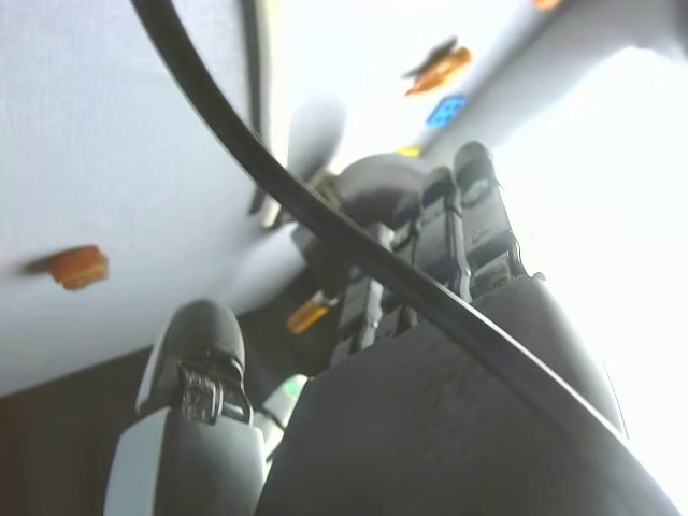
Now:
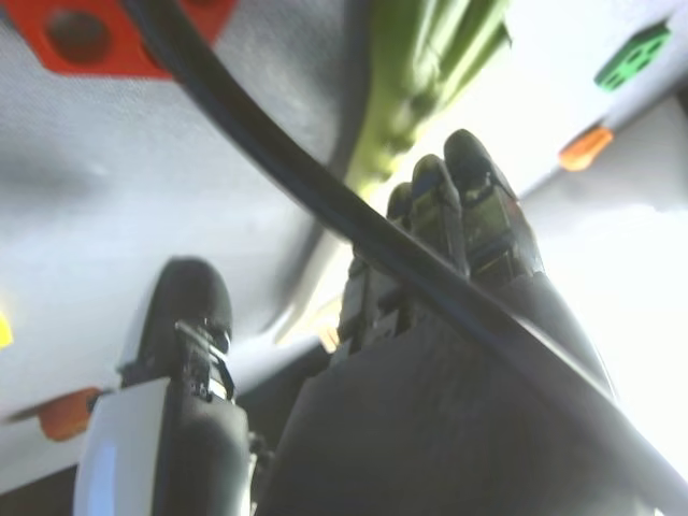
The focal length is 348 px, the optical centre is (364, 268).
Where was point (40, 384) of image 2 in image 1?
[39, 226]
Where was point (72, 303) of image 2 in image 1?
[33, 114]
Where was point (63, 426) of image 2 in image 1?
[70, 273]
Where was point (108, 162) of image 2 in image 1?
out of view
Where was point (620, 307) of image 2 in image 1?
[610, 174]
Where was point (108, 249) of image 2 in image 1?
[44, 45]
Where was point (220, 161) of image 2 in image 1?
out of view
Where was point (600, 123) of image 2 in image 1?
out of view
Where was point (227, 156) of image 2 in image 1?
out of view
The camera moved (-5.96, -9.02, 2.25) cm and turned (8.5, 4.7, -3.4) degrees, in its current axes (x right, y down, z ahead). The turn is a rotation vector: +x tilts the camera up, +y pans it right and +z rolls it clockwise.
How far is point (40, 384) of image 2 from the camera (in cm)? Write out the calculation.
Same point in image 1: (39, 226)
Lens distortion: too large to triangulate
Estimated depth ≈ 23.4 cm
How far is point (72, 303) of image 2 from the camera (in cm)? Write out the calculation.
Same point in image 1: (33, 114)
Lens distortion: too large to triangulate
Estimated depth ≈ 17.0 cm
